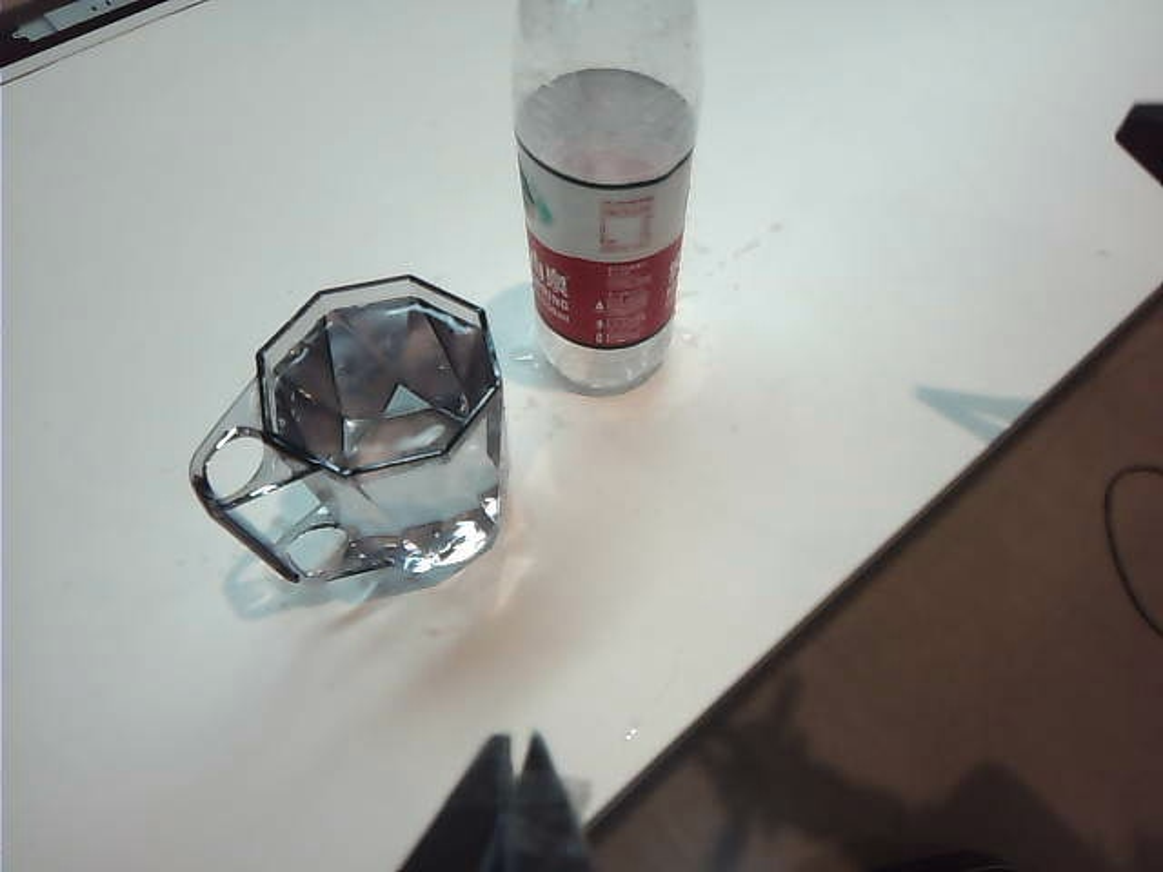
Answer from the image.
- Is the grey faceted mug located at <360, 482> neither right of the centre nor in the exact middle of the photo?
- Yes.
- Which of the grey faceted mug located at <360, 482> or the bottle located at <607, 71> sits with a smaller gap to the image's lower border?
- The grey faceted mug.
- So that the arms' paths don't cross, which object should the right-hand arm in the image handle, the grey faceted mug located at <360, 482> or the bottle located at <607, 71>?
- The bottle.
